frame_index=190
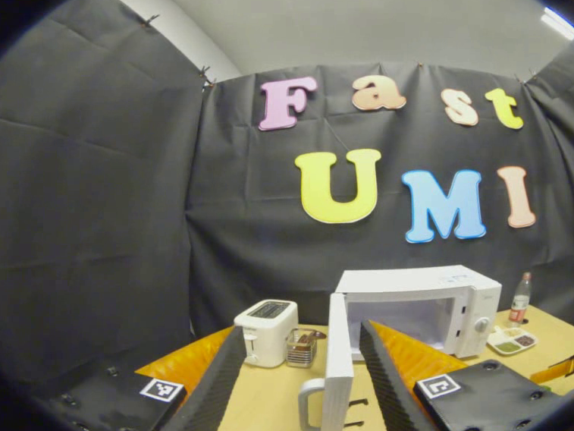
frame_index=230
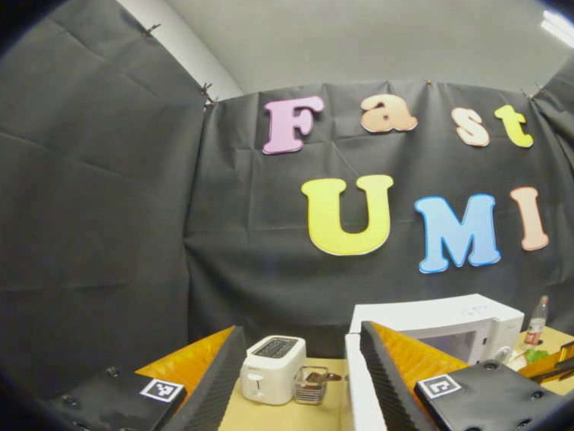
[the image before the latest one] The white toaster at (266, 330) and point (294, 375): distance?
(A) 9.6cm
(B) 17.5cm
(B) 17.5cm

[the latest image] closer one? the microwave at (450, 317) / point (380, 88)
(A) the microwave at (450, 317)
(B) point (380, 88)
(A) the microwave at (450, 317)

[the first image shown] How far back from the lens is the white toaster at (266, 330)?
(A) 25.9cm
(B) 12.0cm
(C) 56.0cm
(C) 56.0cm

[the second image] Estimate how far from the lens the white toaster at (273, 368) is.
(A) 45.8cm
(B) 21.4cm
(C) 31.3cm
(A) 45.8cm

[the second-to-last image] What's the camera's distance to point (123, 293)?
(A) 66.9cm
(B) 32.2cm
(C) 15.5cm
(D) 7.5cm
(A) 66.9cm

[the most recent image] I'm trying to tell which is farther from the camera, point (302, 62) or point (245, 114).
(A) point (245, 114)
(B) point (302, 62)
(B) point (302, 62)

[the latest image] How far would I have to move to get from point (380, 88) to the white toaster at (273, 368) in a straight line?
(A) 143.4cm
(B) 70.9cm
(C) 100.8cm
(A) 143.4cm

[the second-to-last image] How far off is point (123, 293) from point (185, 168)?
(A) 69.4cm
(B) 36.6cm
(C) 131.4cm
(A) 69.4cm

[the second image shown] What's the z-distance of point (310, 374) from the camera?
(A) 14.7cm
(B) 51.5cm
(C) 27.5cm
(B) 51.5cm

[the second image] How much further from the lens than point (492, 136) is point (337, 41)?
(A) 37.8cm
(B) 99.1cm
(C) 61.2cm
(B) 99.1cm

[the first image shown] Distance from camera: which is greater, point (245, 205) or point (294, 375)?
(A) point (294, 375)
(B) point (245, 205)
(B) point (245, 205)

